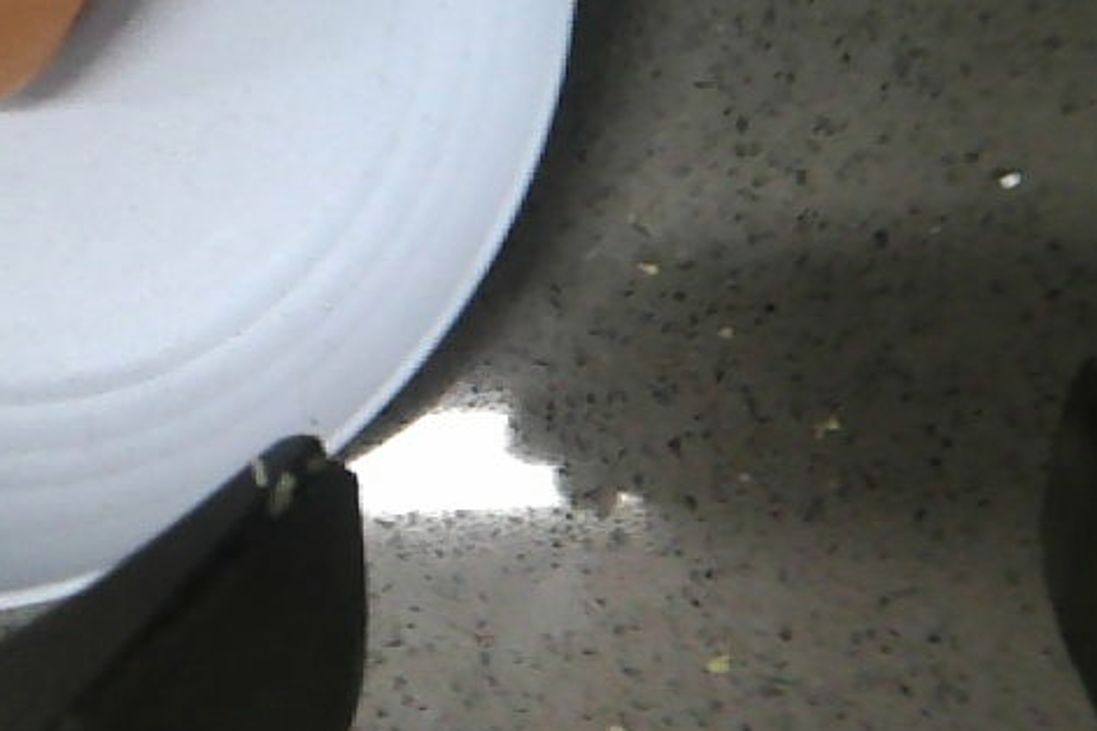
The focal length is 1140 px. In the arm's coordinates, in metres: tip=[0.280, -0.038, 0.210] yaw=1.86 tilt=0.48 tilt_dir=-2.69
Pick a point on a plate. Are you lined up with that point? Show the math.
Plate: pixel (285, 199)
Spot straight below the gripper: (741, 424)
Offset right in the image ≈ -0.085 m
Offset up in the image ≈ 0.044 m
Image right, in the arm's axes = (cos(yaw), sin(yaw)) = (cos(1.86), sin(1.86)) = (-0.285, 0.958)
Image up, in the arm's axes = (-sin(yaw), cos(yaw)) = (-0.958, -0.285)
Move = offset right · image right + offset up · image up = -0.085 · (-0.285, 0.958) + 0.044 · (-0.958, -0.285) = (-0.018, -0.094) m
Target = tip + move = (0.280, -0.038) + (-0.018, -0.094) = (0.262, -0.132) m
Distance to move = √((-0.018)² + (-0.094)²) = 0.096 m
Lined up (within 0.02 m)? 0.096 ≥ 0.02, so no
